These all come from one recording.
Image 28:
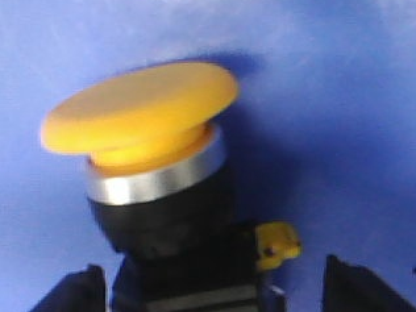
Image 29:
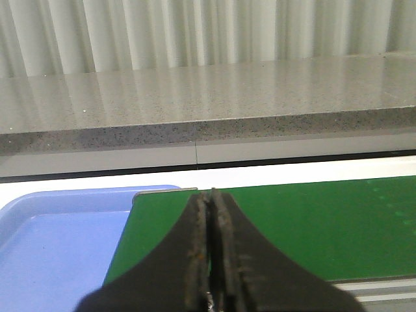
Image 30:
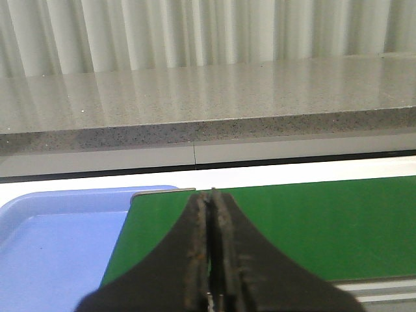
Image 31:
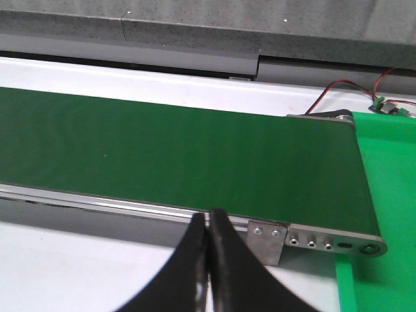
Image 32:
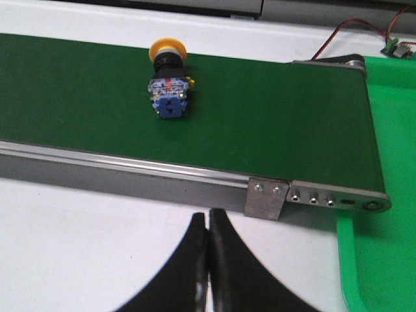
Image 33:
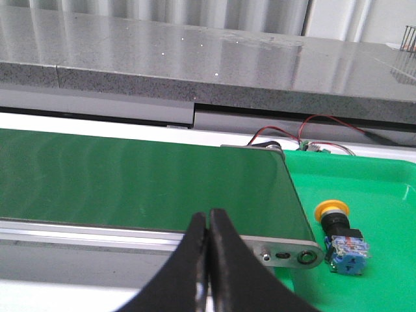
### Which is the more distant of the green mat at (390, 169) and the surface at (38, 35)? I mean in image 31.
the surface at (38, 35)

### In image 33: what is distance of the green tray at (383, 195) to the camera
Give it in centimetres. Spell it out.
forty-three centimetres

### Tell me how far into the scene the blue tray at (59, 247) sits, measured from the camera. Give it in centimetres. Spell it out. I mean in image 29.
thirty-nine centimetres

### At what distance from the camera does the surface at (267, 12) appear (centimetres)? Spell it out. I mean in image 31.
fifty-one centimetres

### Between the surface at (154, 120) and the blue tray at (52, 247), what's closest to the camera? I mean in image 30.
the blue tray at (52, 247)

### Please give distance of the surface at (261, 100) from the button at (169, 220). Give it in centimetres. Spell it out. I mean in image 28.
three centimetres

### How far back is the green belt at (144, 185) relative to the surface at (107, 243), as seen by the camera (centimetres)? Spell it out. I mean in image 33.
five centimetres

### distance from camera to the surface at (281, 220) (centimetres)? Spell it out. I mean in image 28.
fourteen centimetres

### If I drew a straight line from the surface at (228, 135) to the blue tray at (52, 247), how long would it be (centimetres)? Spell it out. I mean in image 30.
thirty centimetres

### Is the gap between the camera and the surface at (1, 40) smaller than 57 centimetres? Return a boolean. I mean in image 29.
false

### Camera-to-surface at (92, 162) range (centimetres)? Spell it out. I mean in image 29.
fifty-four centimetres

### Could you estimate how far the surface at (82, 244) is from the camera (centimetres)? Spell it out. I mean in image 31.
thirty-five centimetres

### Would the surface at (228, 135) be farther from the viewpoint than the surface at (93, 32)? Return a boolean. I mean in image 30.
false

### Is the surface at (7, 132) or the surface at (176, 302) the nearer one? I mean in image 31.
the surface at (176, 302)

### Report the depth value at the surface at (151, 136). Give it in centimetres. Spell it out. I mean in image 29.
fifty-three centimetres

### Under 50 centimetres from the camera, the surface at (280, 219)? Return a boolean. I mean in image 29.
true

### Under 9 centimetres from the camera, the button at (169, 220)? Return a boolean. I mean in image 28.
false

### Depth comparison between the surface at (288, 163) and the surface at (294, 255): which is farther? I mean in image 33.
the surface at (288, 163)

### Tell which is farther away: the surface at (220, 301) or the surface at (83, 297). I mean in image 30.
the surface at (83, 297)

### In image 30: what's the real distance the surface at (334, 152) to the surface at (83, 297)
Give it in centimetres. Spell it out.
forty-four centimetres

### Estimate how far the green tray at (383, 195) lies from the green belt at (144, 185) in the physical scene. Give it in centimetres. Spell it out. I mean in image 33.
thirty-two centimetres

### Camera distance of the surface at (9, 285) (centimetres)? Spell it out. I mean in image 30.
thirty-four centimetres

